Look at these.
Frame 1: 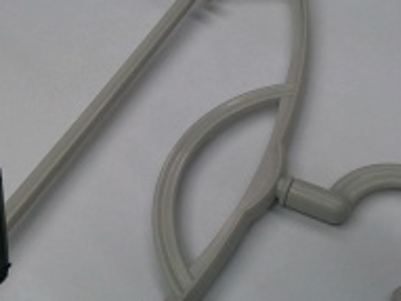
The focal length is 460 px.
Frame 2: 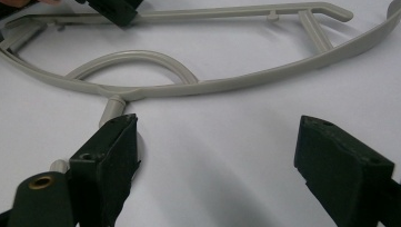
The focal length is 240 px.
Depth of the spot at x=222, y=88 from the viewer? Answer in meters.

0.187

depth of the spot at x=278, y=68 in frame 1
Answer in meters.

0.259

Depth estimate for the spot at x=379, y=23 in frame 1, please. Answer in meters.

0.274

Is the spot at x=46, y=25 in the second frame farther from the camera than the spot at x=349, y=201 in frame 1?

Yes

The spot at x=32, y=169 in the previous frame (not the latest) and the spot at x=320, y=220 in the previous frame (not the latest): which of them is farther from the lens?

spot at x=32, y=169 in the previous frame (not the latest)

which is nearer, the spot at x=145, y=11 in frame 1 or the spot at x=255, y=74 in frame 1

spot at x=255, y=74 in frame 1

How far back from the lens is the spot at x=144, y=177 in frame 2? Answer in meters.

0.160

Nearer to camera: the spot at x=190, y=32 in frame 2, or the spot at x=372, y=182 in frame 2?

spot at x=372, y=182 in frame 2

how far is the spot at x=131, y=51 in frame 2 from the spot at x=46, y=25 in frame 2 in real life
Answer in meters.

0.137

